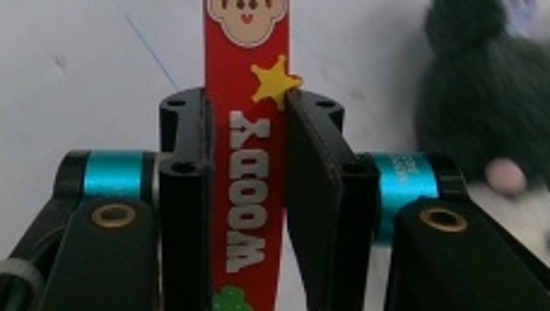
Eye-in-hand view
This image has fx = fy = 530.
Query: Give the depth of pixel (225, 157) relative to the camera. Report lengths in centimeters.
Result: 11.3 cm
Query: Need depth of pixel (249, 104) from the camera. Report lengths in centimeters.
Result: 11.1 cm
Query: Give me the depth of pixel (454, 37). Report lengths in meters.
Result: 0.192 m
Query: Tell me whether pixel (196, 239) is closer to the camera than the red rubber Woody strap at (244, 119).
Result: yes
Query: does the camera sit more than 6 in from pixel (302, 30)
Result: yes
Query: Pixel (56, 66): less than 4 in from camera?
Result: no
